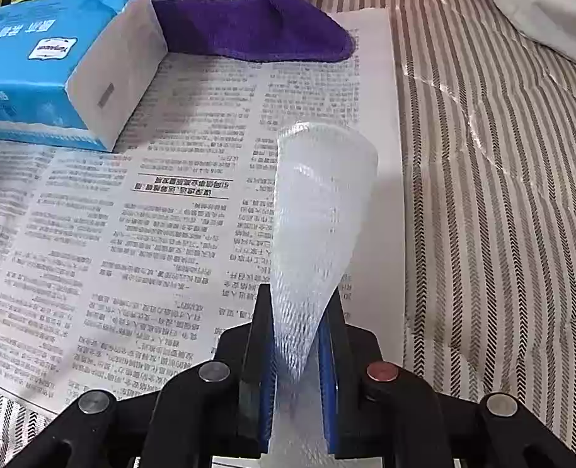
the spot at pixel x=36, y=238 camera depth = 16.9cm
sensor-to-spot at pixel x=343, y=345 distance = 8.9cm
farther from viewpoint the spot at pixel x=411, y=378 vs the spot at pixel x=360, y=315 = the spot at pixel x=360, y=315
the spot at pixel x=430, y=133 range from camera = 19.1cm
the spot at pixel x=497, y=144 distance to camera = 18.8cm
the spot at pixel x=124, y=167 observed depth = 18.7cm
